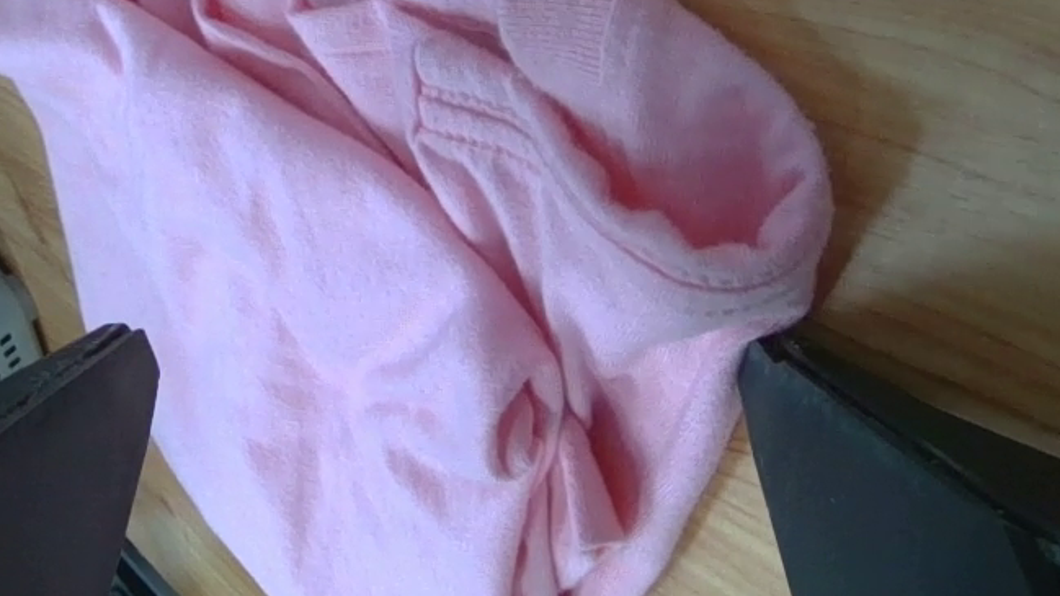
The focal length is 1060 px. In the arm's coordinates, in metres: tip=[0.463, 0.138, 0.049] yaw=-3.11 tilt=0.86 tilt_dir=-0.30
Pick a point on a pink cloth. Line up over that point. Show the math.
Pink cloth: pixel (438, 177)
Going straight down, the gripper lands at: (550, 276)
Gap right in the picture ~ -0.026 m
Gap up in the picture ~ 0.007 m
Picture right, in the arm's axes = (cos(yaw), sin(yaw)) = (cos(-3.11), sin(-3.11)) = (-1.000, -0.032)
Picture up, in the arm's axes = (-sin(yaw), cos(yaw)) = (0.032, -1.000)
Move = gap right * picture right + gap up * picture up = -0.026 * (-1.000, -0.032) + 0.007 * (0.032, -1.000) = (0.026, -0.006) m
New position = tip + move = (0.463, 0.138) + (0.026, -0.006) = (0.489, 0.132) m
Length of the move = sqrt(0.026**2 + (-0.006)**2) = 0.027 m
Lined up already (within 0.02 m)? 0.027 >= 0.02, so no
